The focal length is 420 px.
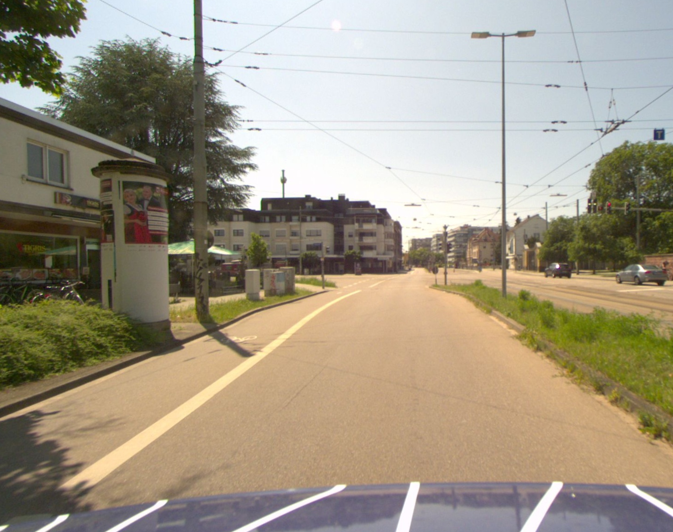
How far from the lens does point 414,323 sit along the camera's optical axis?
12.3m

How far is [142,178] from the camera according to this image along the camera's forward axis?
10926 millimetres

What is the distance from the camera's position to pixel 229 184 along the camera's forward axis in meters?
39.1

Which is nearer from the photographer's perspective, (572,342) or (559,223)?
(572,342)

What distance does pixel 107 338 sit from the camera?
28.6ft

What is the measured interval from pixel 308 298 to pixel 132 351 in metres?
15.4

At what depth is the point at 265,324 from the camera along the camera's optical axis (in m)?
14.0

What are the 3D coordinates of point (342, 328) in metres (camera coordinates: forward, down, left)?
(12.20, 1.79, -0.30)

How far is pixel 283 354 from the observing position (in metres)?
8.84

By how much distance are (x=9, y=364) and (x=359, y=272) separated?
235 feet

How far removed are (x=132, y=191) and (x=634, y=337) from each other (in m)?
11.1

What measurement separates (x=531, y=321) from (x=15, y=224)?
19.1 meters

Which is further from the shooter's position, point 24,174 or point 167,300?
point 24,174

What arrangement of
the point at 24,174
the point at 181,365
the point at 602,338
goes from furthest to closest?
the point at 24,174 → the point at 181,365 → the point at 602,338

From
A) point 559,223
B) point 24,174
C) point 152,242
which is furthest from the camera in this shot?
point 559,223

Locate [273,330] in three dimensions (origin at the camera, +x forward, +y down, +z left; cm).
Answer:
(1261, 185, 163)

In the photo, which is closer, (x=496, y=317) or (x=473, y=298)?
(x=496, y=317)

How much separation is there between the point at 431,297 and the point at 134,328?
15.1 metres

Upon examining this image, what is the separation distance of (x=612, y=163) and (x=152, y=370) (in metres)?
46.7

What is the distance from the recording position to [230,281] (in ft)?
113

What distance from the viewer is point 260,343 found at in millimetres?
10393

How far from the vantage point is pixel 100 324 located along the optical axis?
29.3ft

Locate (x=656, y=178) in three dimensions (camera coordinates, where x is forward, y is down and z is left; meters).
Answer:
(34.51, -8.16, -29.87)
